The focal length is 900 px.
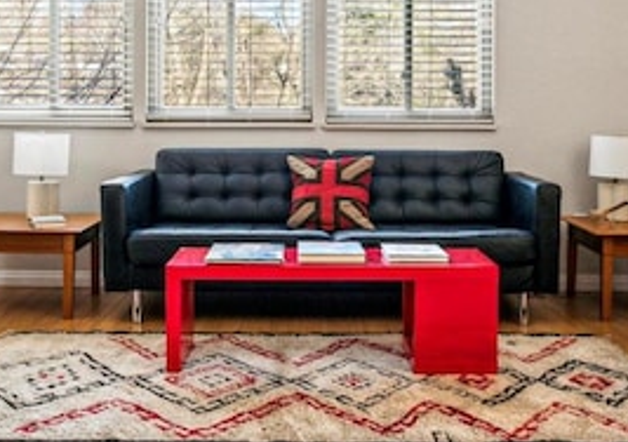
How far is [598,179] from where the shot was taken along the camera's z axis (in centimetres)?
547

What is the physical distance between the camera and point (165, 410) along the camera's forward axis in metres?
3.16

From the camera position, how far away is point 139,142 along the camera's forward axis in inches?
217

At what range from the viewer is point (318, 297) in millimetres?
4956

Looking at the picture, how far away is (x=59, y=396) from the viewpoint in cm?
333

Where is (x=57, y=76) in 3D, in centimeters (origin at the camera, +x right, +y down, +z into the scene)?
(-157, -89, 549)

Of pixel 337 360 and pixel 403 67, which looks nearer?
pixel 337 360

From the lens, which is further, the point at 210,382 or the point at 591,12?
the point at 591,12

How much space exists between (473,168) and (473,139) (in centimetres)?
38

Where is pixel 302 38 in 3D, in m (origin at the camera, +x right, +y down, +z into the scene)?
(-0.07, -1.12, 5.47)

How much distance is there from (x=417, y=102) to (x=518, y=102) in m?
0.61

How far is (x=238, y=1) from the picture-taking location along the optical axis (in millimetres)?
5452

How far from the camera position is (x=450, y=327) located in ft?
11.7

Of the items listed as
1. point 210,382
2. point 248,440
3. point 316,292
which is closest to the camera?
point 248,440

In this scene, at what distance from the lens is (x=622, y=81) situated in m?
5.42

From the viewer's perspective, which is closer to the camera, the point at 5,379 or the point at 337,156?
the point at 5,379

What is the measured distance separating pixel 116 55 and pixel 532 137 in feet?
8.49

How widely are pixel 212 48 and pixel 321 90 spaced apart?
0.71m

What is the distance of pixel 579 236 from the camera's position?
16.8ft

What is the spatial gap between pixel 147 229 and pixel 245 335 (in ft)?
2.86

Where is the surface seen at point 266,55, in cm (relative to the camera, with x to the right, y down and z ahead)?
(-29, -102, 547)

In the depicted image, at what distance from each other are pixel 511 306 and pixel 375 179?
1.02m

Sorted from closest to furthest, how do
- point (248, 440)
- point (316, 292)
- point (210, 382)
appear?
1. point (248, 440)
2. point (210, 382)
3. point (316, 292)
